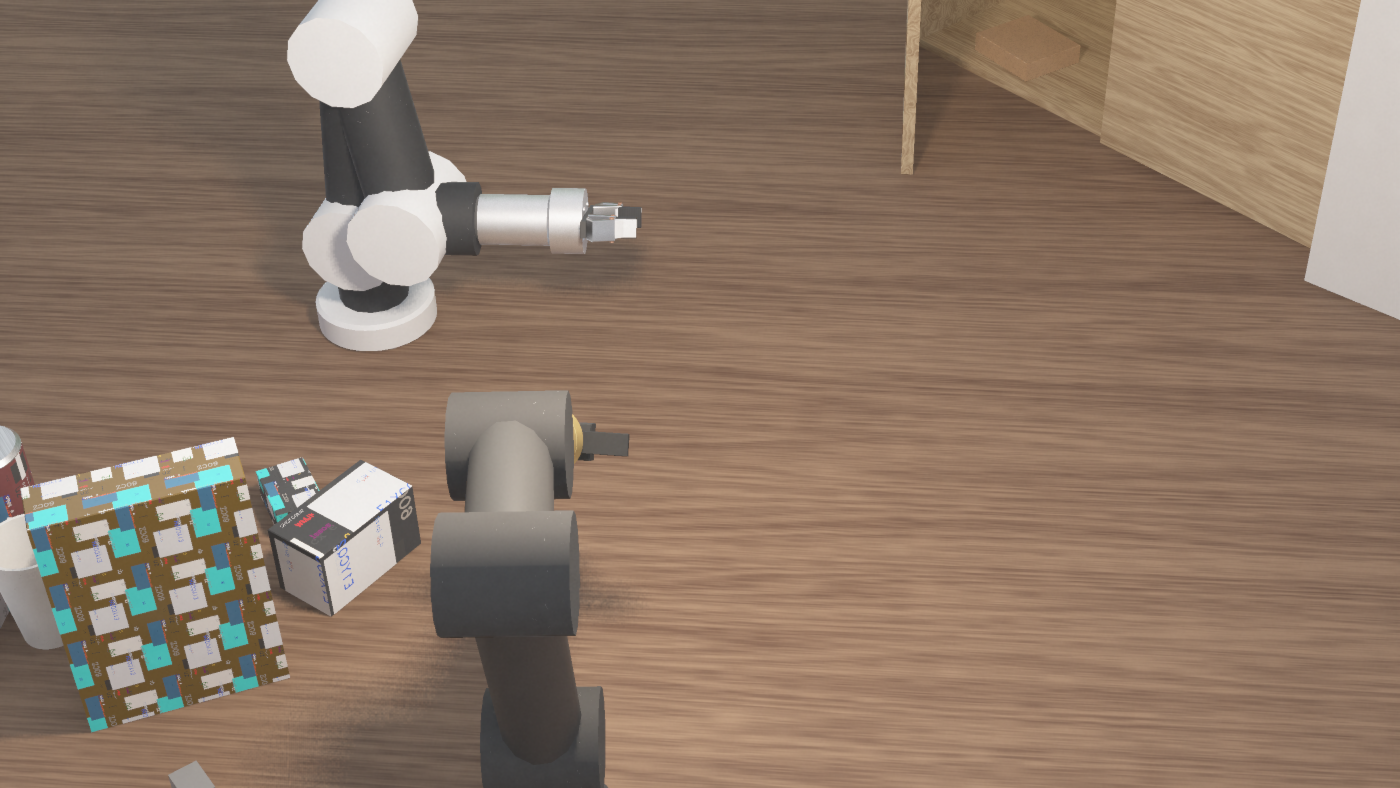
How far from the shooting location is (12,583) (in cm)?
167.5

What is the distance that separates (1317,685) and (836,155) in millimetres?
958

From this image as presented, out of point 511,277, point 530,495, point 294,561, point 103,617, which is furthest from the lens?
point 511,277

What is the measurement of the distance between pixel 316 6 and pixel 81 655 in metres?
0.664

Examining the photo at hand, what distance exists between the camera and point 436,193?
1.949 metres

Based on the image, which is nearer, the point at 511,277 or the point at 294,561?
the point at 294,561

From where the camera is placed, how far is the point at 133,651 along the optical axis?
5.320 ft

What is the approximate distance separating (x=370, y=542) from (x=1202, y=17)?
3.595 ft

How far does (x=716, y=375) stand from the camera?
2.027m

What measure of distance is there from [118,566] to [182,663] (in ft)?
0.413

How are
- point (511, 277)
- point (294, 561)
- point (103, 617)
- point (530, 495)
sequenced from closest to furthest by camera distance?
1. point (530, 495)
2. point (103, 617)
3. point (294, 561)
4. point (511, 277)

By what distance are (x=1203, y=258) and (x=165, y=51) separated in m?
1.396

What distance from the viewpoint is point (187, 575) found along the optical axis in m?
1.595

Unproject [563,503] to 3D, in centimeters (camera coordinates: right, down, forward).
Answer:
(-13.2, 10.6, 187.5)

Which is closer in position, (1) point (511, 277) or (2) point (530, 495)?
(2) point (530, 495)

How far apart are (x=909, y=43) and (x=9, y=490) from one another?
1.089 metres

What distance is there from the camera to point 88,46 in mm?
2638

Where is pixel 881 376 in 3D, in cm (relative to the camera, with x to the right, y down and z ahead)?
(18.9, -1.8, 201.9)

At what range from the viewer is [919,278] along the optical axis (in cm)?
215.7

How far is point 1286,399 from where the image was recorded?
1.972 meters

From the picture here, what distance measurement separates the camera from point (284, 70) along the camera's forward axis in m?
2.571

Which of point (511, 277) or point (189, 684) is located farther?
point (511, 277)

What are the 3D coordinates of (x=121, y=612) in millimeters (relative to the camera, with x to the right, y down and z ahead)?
(-475, 179, 1593)
